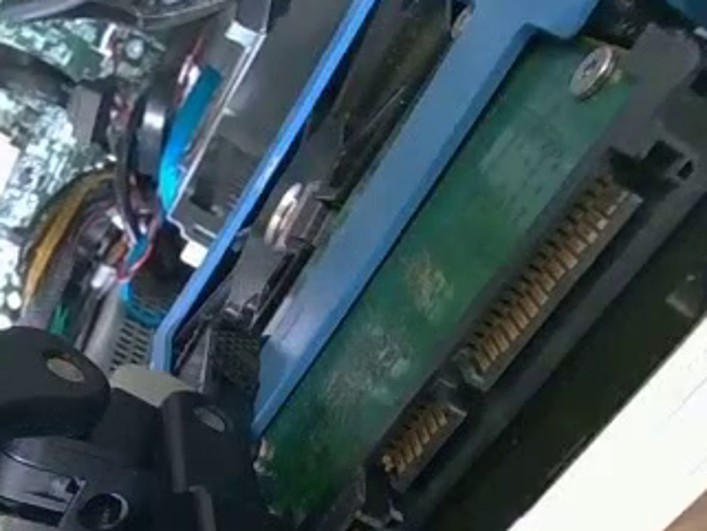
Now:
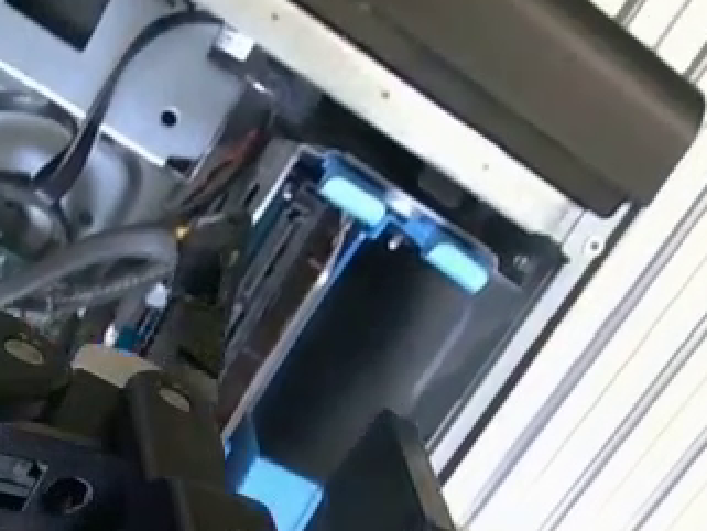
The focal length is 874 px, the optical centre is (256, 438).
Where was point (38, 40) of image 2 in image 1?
out of view
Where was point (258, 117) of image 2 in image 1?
out of view
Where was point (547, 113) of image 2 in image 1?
out of view
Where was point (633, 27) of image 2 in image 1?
out of view
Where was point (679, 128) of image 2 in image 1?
out of view
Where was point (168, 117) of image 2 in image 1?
out of view
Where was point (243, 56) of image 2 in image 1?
out of view
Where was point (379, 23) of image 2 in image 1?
out of view
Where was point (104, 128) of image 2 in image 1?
out of view
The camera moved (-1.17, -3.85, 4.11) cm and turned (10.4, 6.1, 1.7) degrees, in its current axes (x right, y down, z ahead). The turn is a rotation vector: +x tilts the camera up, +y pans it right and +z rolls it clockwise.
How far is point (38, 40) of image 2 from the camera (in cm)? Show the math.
Match in image 1: out of view, so can't triangulate
Depth ≈ 23.7 cm
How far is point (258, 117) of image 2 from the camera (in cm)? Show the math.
Match in image 1: out of view, so can't triangulate
Depth ≈ 25.1 cm
